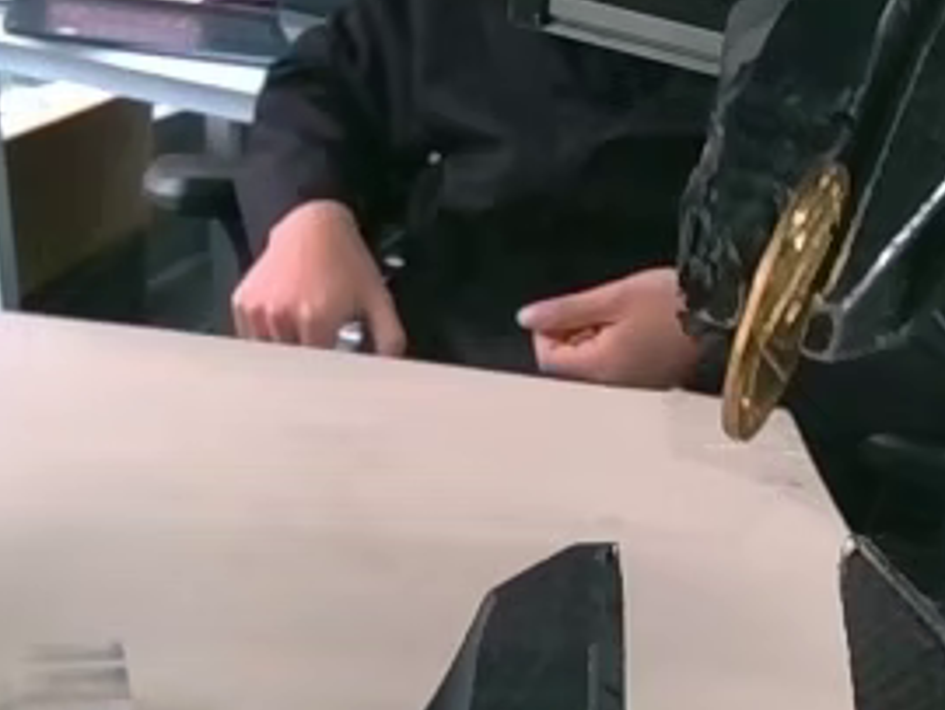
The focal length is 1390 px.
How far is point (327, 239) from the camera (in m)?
0.928
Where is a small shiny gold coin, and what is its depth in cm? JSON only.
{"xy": [803, 260], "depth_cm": 12.4}
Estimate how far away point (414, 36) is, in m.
0.985
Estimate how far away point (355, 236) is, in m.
0.936
